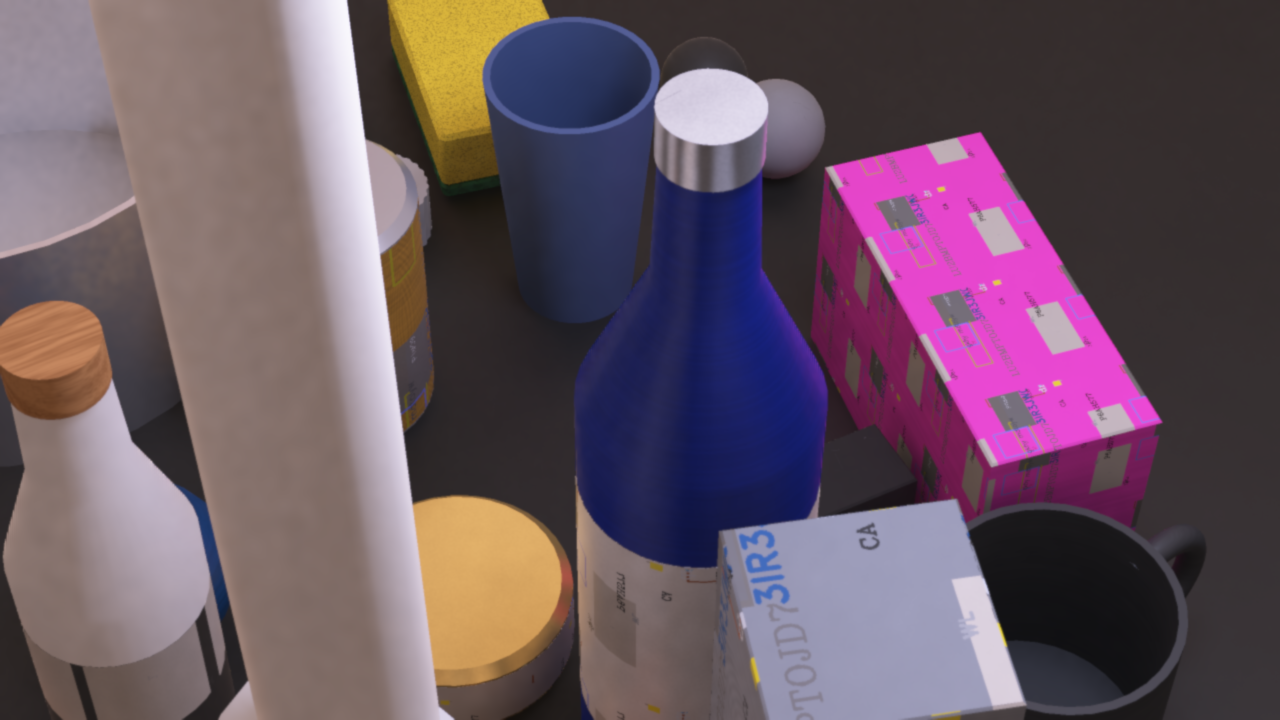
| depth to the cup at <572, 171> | 92 cm |
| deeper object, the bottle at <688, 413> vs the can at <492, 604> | the can |
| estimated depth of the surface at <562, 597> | 85 cm |
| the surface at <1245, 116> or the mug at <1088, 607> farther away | the surface at <1245, 116> |
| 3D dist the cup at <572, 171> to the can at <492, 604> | 17 cm |
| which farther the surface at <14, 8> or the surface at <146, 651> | the surface at <14, 8> |
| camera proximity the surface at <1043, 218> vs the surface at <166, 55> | the surface at <166, 55> |
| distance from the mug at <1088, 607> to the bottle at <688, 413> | 24 cm |
